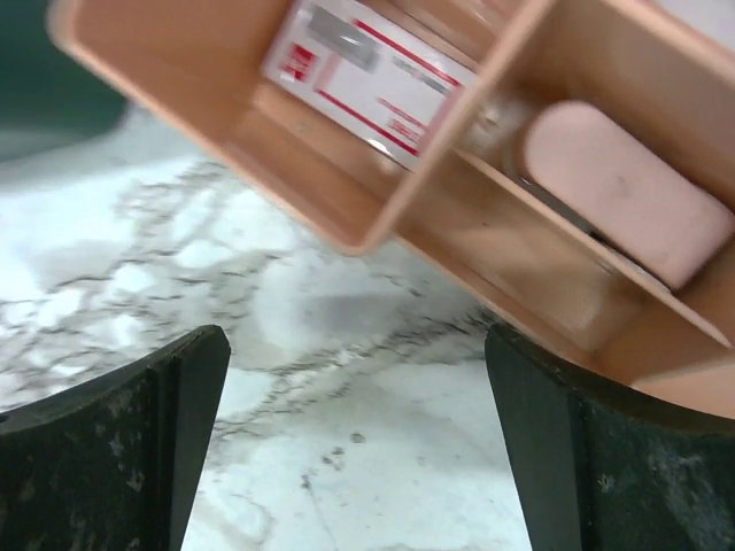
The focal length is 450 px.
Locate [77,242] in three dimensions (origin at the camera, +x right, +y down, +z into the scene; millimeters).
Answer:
(-138, -17, 210)

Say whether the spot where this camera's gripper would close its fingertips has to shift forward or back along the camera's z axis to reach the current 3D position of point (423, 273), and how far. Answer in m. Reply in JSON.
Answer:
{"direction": "forward", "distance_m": 0.028}

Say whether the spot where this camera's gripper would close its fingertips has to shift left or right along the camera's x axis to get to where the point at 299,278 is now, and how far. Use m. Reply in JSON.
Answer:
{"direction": "left", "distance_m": 0.024}

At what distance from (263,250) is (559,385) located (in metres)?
0.134

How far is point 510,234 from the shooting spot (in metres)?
0.164

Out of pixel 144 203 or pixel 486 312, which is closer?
pixel 486 312

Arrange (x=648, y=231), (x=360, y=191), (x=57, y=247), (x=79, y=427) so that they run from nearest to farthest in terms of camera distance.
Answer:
(x=79, y=427), (x=648, y=231), (x=360, y=191), (x=57, y=247)

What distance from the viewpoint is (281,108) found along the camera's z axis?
175 millimetres

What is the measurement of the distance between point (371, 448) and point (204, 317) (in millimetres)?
94

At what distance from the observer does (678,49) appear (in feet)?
0.276

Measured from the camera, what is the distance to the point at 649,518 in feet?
0.206

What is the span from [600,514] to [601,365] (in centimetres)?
8.6

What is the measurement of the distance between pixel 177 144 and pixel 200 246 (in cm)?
4.4

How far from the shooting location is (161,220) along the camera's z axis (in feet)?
0.651

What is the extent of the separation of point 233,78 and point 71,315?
146mm

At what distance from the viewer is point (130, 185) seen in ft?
0.651

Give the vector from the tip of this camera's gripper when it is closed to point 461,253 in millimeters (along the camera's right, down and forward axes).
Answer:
(40, -29, 20)

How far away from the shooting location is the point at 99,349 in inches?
8.61

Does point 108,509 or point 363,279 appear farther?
point 363,279

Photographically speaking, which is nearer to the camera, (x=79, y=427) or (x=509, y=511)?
(x=79, y=427)

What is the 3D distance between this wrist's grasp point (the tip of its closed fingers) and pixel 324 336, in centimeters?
4.5

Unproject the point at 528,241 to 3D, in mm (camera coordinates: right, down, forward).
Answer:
(57, -13, 163)

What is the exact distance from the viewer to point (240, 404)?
0.678ft

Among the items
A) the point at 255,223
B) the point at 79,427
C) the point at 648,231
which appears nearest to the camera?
the point at 79,427

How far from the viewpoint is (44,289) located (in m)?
0.219

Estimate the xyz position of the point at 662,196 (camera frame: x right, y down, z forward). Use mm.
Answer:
(79, -22, 121)

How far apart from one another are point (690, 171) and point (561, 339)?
0.218 feet
